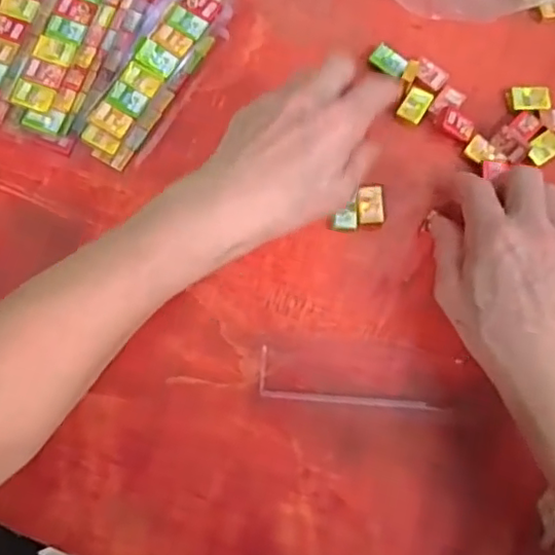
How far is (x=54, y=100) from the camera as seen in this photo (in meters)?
0.384

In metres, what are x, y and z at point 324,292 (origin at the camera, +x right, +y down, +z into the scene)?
(0.030, 0.009, 0.403)

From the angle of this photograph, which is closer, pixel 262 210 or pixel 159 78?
pixel 262 210

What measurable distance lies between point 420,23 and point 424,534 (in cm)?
34.3

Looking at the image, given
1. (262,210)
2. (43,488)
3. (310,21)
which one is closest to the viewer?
(262,210)

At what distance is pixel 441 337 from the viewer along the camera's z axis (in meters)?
0.399

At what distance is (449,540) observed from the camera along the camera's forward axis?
14.96 inches

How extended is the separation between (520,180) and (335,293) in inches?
5.20

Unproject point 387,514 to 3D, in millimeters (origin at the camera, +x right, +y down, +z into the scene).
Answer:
(64, 138, 383)

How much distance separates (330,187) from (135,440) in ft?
0.641

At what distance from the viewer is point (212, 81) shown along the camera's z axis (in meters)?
0.423

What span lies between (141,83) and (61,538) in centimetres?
28.0

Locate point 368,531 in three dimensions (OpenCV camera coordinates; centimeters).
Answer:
(5.3, 14.7, 38.2)

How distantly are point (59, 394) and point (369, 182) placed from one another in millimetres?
233

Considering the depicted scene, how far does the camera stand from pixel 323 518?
0.381 meters

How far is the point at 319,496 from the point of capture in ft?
1.257

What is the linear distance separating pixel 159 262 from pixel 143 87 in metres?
0.148

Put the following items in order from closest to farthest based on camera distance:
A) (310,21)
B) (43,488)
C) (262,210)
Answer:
(262,210) → (43,488) → (310,21)

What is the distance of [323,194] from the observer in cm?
32.1

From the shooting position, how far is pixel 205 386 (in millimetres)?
390

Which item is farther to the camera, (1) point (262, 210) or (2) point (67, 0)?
(2) point (67, 0)

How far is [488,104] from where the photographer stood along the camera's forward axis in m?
0.430

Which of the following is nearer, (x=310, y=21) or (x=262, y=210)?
(x=262, y=210)
